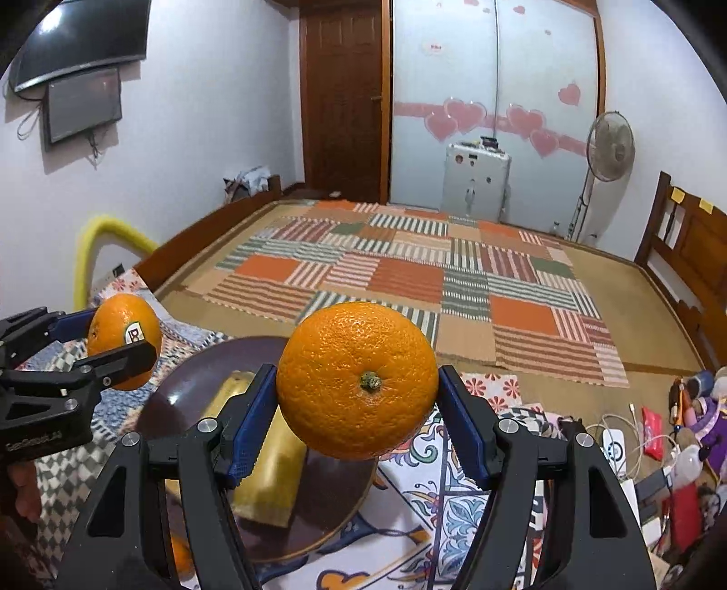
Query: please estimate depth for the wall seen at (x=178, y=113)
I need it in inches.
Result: Approx. 42.1 in
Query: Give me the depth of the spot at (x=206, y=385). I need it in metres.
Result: Approx. 0.215 m
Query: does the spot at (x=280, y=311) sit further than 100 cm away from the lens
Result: No
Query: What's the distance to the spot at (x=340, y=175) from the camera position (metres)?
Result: Approx. 2.503 m
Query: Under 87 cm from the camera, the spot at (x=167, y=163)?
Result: No
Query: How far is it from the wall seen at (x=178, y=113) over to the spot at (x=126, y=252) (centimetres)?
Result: Approx. 82.2 cm
